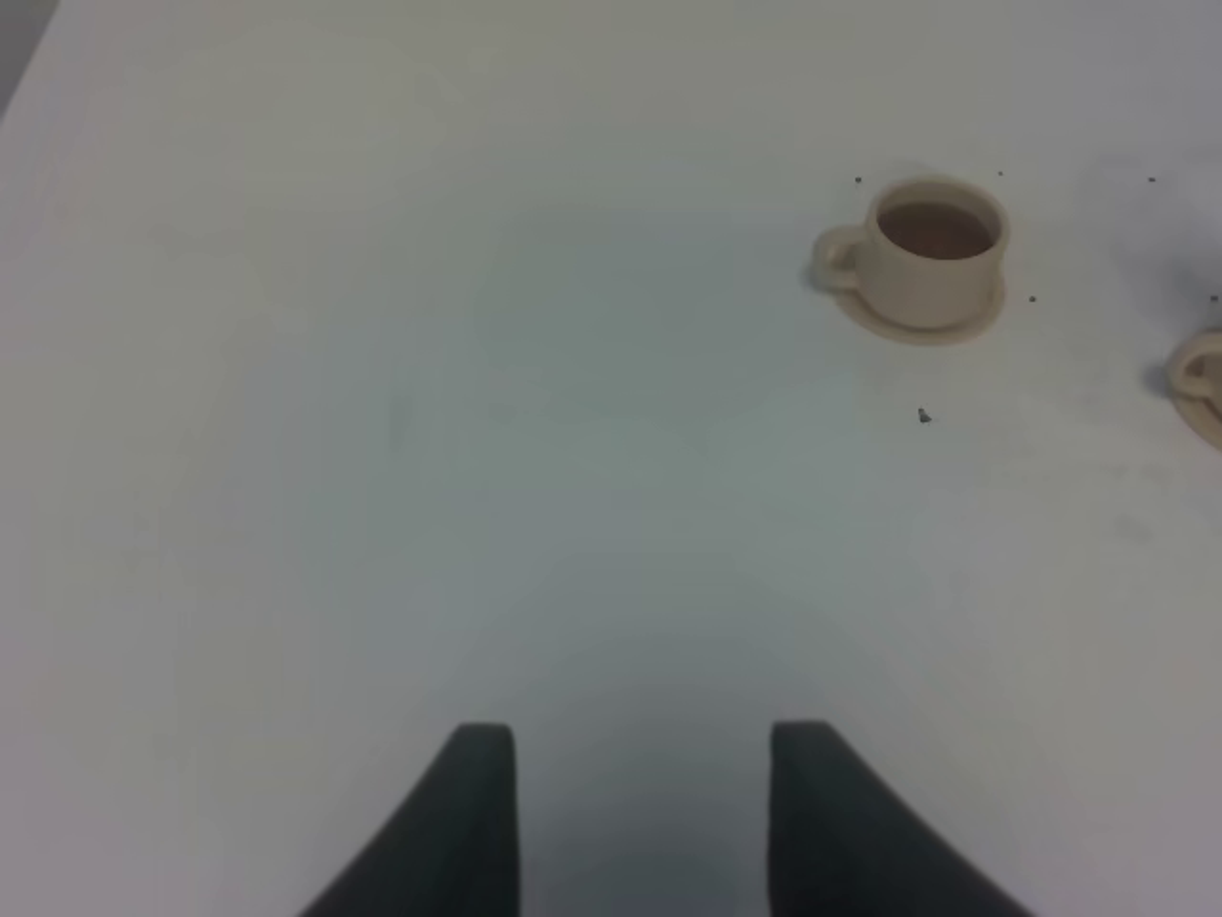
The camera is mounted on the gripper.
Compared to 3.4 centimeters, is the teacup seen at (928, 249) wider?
yes
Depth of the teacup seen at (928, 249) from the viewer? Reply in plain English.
Seen from the camera, the teacup seen at (928, 249) lies at a depth of 491 millimeters.
